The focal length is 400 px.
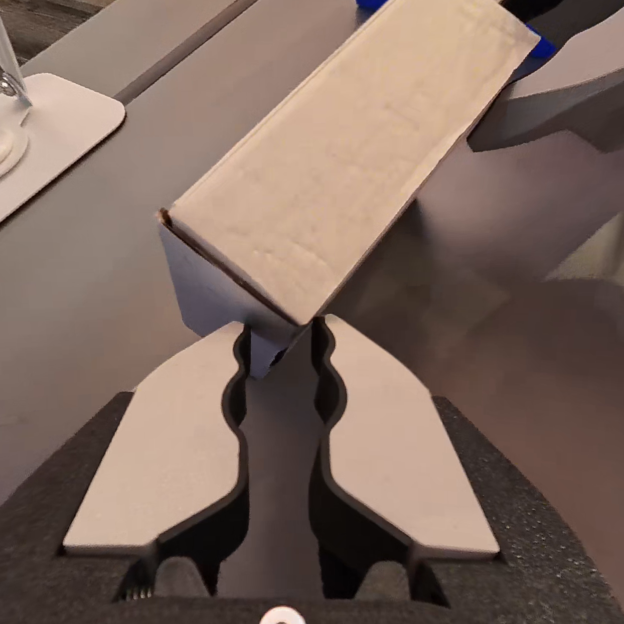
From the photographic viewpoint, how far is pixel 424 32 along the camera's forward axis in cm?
16.0

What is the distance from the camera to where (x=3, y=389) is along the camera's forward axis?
22.6 centimetres

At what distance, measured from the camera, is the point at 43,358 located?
0.768ft

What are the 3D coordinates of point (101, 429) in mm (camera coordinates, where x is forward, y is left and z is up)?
(79, 44, -24)

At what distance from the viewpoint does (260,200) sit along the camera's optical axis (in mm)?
124

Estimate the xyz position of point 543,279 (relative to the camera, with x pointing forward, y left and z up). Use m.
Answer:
(0.225, -0.121, 0.016)

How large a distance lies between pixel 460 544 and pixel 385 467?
1.8 cm

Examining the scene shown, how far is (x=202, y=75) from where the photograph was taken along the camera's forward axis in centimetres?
37.9

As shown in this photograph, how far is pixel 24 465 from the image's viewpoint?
199mm

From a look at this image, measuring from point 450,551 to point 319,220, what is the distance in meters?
0.094

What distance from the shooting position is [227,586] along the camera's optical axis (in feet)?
0.525

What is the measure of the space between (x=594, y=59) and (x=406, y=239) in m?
0.116

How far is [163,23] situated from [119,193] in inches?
9.72

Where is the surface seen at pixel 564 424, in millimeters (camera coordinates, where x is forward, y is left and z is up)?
(183, -111, -51)

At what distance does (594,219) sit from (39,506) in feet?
0.923

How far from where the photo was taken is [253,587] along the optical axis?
0.159 metres

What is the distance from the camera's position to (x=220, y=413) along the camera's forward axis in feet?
0.279
